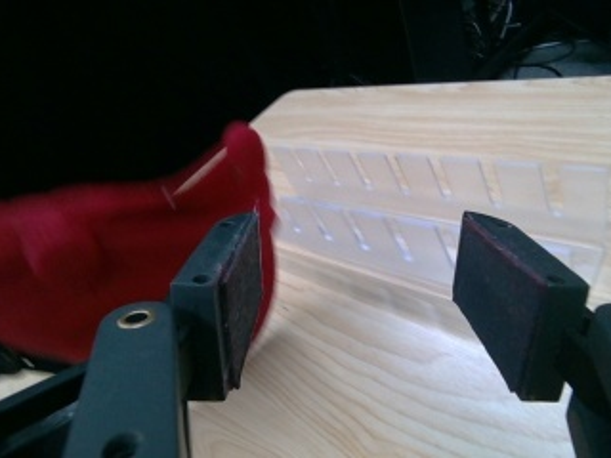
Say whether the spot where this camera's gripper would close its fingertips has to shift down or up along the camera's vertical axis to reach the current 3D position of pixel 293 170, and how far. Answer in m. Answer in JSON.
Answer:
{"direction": "up", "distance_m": 0.067}

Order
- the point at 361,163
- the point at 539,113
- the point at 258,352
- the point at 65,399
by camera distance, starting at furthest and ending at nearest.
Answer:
1. the point at 539,113
2. the point at 361,163
3. the point at 258,352
4. the point at 65,399

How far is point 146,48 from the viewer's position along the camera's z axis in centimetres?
96.8

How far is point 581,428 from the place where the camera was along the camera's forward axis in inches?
2.49

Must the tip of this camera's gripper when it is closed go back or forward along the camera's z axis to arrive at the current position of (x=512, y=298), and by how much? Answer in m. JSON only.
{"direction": "back", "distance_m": 0.035}

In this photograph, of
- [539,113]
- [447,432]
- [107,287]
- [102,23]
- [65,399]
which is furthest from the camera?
[102,23]

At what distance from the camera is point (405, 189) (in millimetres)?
341

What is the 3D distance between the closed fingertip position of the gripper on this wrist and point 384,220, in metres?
0.168

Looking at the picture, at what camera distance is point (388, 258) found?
307 mm

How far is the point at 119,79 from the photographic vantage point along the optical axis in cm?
92.6

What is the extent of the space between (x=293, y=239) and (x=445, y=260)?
0.166 m

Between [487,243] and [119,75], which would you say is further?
[119,75]

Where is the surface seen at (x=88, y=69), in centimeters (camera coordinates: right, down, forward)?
(-44.7, -33.0, 87.6)

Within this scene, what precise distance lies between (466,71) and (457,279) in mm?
1697

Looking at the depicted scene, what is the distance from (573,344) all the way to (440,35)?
1.664 metres

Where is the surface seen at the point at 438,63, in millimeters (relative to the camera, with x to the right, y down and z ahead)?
(506, -628, 1550)

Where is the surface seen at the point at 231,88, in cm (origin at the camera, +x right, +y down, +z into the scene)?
(-20.1, -38.8, 115.5)

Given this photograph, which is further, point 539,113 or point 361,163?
point 539,113

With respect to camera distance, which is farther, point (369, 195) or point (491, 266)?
point (369, 195)

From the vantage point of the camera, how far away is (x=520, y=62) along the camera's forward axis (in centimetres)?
182.0

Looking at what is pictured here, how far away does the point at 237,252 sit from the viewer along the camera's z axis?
83mm

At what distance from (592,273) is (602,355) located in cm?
23.3

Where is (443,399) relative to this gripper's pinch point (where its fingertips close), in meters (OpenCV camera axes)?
(0.067, 0.093, 0.126)

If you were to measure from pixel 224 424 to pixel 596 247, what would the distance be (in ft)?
0.913

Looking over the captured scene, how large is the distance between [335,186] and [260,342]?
0.533 ft

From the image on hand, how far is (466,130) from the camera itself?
417mm

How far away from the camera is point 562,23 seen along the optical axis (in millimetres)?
1739
